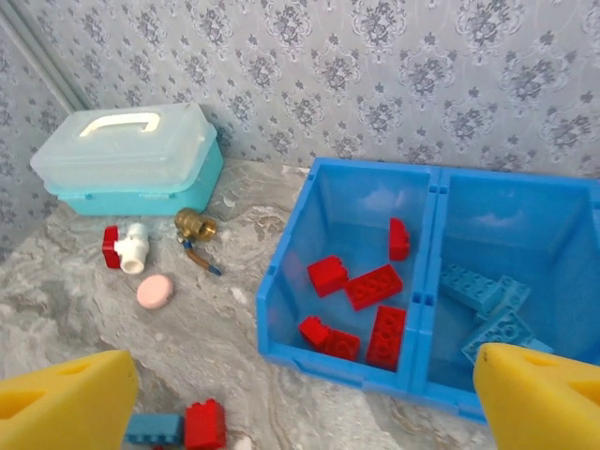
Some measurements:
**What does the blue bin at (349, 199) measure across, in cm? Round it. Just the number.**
15

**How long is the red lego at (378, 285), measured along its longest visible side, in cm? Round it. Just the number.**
6

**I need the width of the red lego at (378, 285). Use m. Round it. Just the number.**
0.03

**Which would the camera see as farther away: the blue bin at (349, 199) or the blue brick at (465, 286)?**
blue bin

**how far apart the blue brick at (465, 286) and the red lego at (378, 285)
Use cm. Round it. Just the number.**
10

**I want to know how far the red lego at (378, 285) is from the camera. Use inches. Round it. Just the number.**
17

